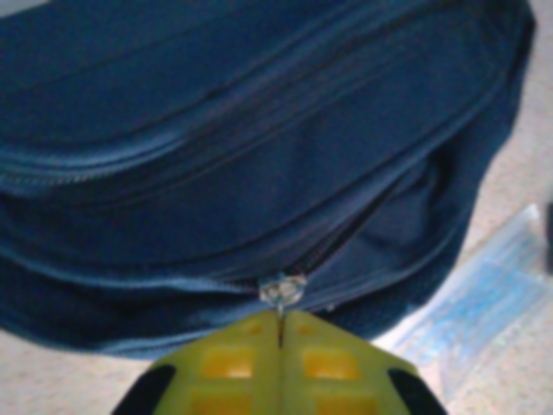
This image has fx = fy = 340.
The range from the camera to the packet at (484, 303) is 27.0 cm.
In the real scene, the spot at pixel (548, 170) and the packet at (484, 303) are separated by 13.6 cm, point to point.
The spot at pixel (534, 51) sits 29.5 cm from the camera.
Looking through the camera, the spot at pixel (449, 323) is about 25.8 cm away.
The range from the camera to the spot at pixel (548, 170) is 29.8 cm.
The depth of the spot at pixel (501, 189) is 27.9 cm.
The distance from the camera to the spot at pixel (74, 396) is 17.6 cm.
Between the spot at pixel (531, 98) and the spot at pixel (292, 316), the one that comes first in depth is the spot at pixel (292, 316).
